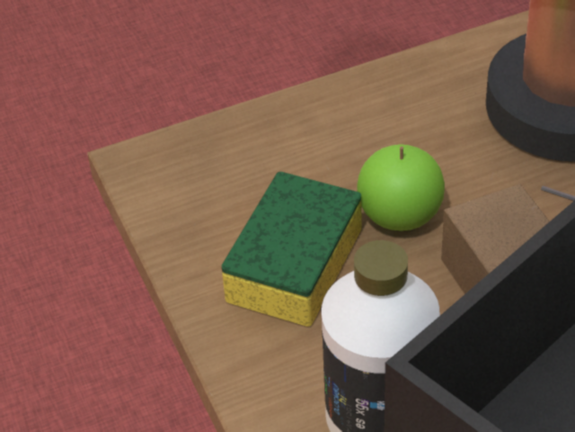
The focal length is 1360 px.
Operator: what's the real distance the sponge at (x=292, y=247) to the bottle at (x=369, y=333)
Use centimeters. A rough figure will do. Leave out the unit.
Robot: 16
Operator: Tell me the distance from the viewpoint to the sponge at (x=292, y=247). Use centimeters. A rough figure will do. Leave out the unit.
Robot: 91
Operator: For this image, determine the depth of the bottle at (x=369, y=333). Use centimeters. A rough figure will do. Leave out the unit.
Robot: 76
Operator: If I'm looking through this camera, how far away is point (x=452, y=294)? Use centimeters. A rough figure will do. Leave out the unit.
Robot: 92
Operator: Tell me how far into the scene point (x=361, y=418) sits, measured from the camera. Use centimeters. A rough figure will do. Leave out the unit.
Robot: 81
Operator: depth from camera for point (x=532, y=183)
Use centimeters. A rough figure will do. Leave out the unit.
Robot: 99
